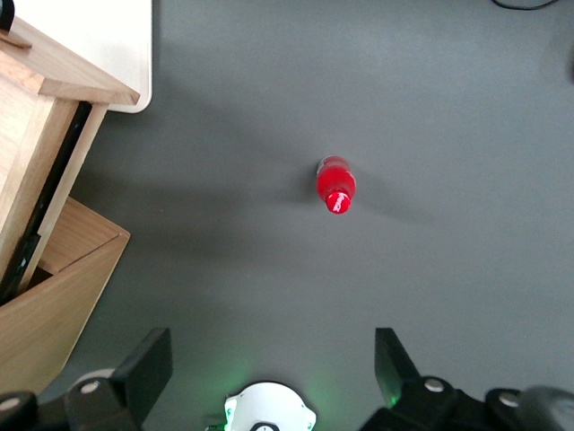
What's the distance to the spot at pixel (45,233) from the camera position (cm)? Use a full sentence.
Measured from the camera, the spot at pixel (45,233) is 39.6 cm away.
What's the distance to the spot at pixel (155,173) from the camera position (cm)? Use a full sentence.
Measured from the camera, the spot at pixel (155,173) is 59.0 cm away.
What's the distance to the spot at pixel (522,321) from the camera position (cm)? Use a full sentence.
Measured from the camera, the spot at pixel (522,321) is 63.1 cm away.
What's the distance to the red bottle located at (336,188) from the camera position (cm)? Use a full sentence.
Measured from the camera, the red bottle located at (336,188) is 40.5 cm away.
What's the distance to the spot at pixel (23,158) from the camera position (cm)? Use a full sentence.
Measured from the camera, the spot at pixel (23,158) is 30.4 cm away.
What's the distance to the spot at pixel (41,334) from the camera position (cm)? Use a full sentence.
Measured from the camera, the spot at pixel (41,334) is 48.8 cm away.
How far off is the spot at pixel (473,405) from whoever took this picture (cm)? Use a full sentence.
Seen from the camera, the spot at pixel (473,405) lies at a depth of 9.5 cm.
